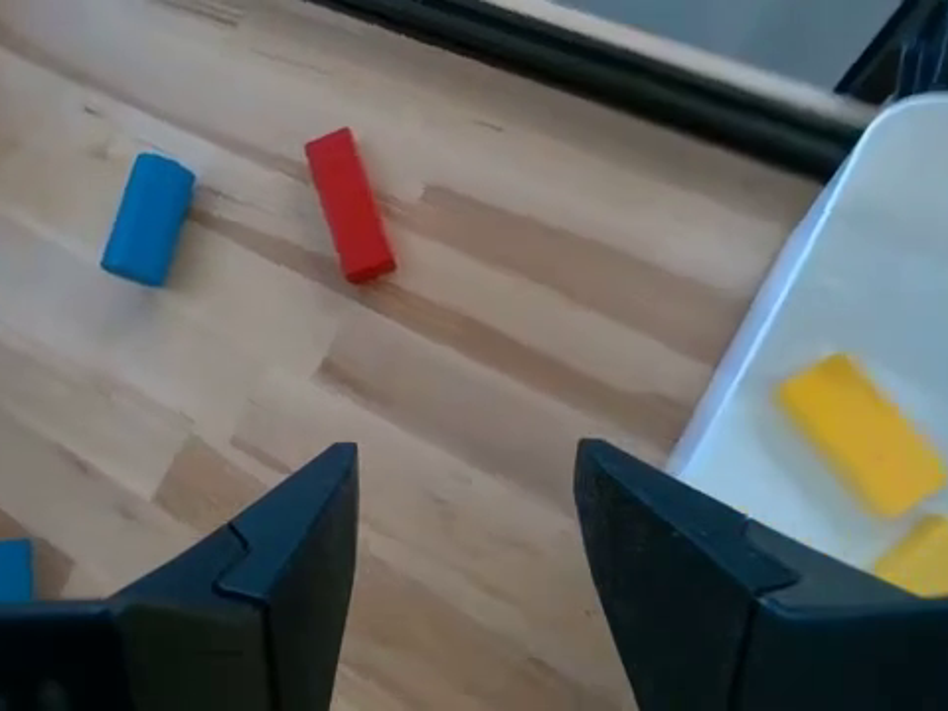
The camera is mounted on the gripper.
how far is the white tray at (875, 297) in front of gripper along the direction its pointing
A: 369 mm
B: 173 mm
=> B
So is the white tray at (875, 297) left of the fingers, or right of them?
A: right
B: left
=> A
